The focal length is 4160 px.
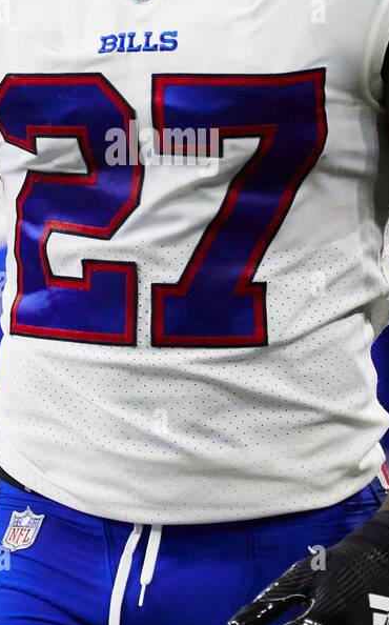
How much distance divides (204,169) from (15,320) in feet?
0.85

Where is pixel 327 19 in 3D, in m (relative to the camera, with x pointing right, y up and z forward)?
(0.10, 0.21, 3.02)

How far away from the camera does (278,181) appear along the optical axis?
3.06 metres

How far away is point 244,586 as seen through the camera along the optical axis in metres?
3.05

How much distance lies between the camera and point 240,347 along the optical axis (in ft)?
10.0

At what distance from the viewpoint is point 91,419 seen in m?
3.10

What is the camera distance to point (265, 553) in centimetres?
307

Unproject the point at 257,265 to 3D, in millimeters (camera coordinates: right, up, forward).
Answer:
(46, 34, 3061)

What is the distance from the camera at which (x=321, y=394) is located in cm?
311

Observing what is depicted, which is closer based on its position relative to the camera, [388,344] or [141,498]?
[141,498]

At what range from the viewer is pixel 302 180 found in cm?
307

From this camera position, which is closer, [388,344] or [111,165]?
[111,165]

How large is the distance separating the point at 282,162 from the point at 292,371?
161mm

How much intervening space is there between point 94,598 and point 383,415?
1.06 ft

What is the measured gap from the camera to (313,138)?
3.05 metres

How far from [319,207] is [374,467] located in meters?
0.23

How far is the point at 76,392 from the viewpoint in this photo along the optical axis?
3.11 m

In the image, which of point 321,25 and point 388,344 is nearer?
point 321,25

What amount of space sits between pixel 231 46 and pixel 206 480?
322mm

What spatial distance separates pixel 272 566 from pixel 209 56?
0.38m

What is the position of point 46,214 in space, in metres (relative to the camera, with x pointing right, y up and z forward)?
(-0.11, 0.07, 3.16)
